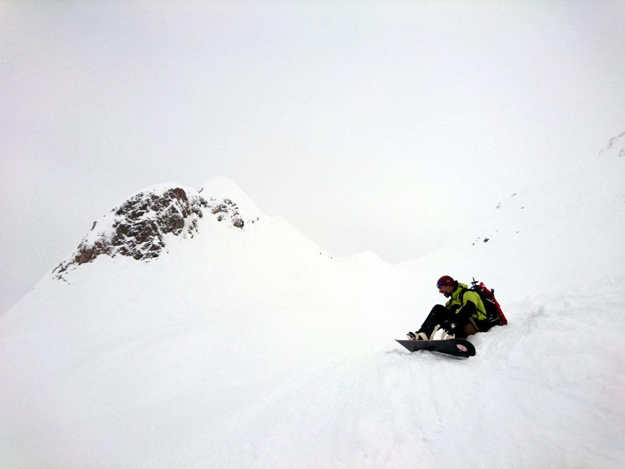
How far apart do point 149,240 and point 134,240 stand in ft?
3.32

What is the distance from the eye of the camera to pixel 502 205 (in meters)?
33.2

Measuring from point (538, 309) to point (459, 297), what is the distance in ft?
4.72

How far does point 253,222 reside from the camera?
90.1 ft

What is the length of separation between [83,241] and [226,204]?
11.9 metres

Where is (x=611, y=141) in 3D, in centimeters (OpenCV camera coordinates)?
(3289, -1023, 2769)

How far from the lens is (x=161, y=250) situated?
1975 cm

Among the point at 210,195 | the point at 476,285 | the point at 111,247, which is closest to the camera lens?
the point at 476,285

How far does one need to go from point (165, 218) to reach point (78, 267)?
6609mm

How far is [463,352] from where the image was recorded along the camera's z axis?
15.5 ft

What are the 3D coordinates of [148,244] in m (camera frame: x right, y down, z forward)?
(-12.74, 0.78, 19.52)

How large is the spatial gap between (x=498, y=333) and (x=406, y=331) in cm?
721

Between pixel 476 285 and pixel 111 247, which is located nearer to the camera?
pixel 476 285

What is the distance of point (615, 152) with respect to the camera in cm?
2538

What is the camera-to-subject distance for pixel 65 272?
59.8ft

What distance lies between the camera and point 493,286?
18.9m

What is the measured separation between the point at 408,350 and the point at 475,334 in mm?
1508

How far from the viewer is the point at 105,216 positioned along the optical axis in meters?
20.7

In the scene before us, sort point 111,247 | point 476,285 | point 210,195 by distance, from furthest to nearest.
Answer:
1. point 210,195
2. point 111,247
3. point 476,285

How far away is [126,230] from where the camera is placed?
1959cm

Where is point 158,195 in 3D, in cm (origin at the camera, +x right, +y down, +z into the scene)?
(-1303, -334, 2139)
